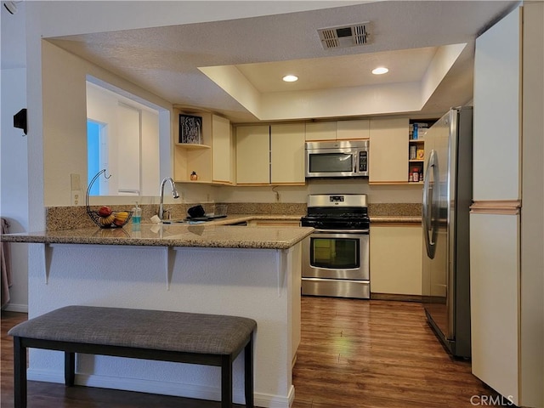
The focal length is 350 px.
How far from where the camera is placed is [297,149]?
432 centimetres

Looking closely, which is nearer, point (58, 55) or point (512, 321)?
point (512, 321)

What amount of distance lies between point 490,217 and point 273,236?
3.86 feet

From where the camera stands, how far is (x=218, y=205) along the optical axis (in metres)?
4.72

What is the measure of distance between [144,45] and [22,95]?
6.11 feet

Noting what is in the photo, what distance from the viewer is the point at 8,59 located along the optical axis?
3.01m

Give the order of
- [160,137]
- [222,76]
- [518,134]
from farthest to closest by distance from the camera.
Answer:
1. [160,137]
2. [222,76]
3. [518,134]

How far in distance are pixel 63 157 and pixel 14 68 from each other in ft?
5.72

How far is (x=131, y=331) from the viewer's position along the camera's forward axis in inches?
62.3

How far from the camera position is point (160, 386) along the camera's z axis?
1.95m

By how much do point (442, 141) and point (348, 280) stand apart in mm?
1965

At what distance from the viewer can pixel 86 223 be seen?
237cm

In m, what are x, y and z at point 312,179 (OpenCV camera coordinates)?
(0.52, -0.31, 4.43)

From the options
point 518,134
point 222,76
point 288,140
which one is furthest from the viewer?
point 288,140

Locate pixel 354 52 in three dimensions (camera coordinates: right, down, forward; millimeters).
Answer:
(543, -993, 2268)

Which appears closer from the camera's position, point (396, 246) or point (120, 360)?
point (120, 360)

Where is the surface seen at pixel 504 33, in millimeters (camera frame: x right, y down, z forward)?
(1173, -860, 1748)

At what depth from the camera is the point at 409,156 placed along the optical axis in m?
4.09

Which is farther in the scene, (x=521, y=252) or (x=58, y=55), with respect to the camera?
(x=58, y=55)

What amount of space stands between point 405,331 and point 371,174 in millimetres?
1889

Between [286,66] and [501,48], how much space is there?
187 cm

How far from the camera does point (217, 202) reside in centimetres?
479

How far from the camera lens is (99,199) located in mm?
2615
